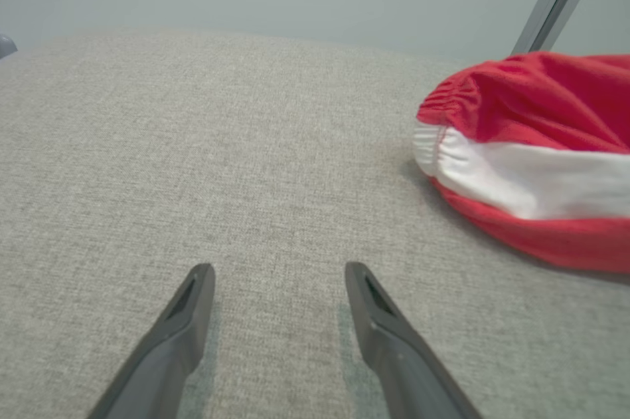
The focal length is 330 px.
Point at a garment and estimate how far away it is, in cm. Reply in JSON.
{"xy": [570, 174], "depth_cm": 11.1}
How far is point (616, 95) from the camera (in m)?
0.112
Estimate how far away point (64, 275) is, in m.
0.120
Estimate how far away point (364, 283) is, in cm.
8.9
